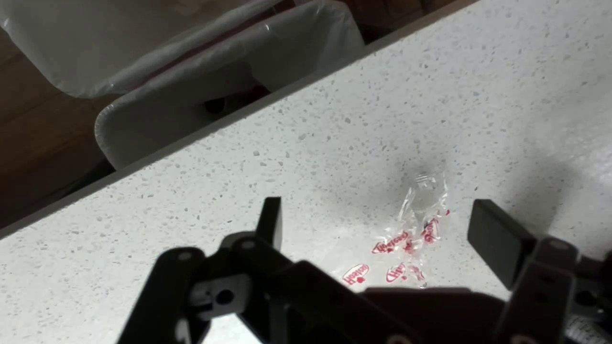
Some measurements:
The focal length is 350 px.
the pale speckled counter at 214,191-the spot at 508,280 closer to camera: spot at 508,280
the spot at 82,216 or the wrapper at 407,241 farther away: wrapper at 407,241
depth reading for the spot at 51,131 (centimeters): 121
the wrapper at 407,241 ↔ the pale speckled counter at 214,191 distance (centimeters): 18
distance from the spot at 171,17 to the spot at 544,280 (centimeters): 84
depth to the spot at 544,280 (centimeters): 9
the spot at 159,109 observed depth (centimeters): 49
